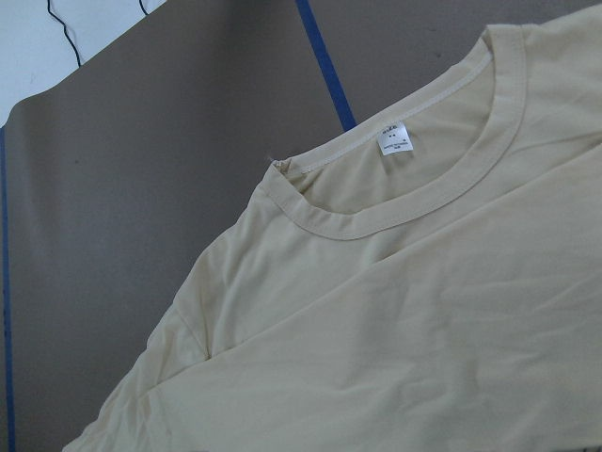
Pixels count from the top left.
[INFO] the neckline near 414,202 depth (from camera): 28.1cm
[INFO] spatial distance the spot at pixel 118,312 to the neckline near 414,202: 27.0cm
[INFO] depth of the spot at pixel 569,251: 23.5cm
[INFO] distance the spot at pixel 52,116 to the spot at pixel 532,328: 51.7cm
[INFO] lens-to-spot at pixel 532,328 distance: 23.2cm
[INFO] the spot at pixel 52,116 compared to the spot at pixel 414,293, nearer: The spot at pixel 414,293
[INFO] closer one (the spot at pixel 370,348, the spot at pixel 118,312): The spot at pixel 370,348
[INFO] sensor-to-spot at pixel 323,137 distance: 32.7cm
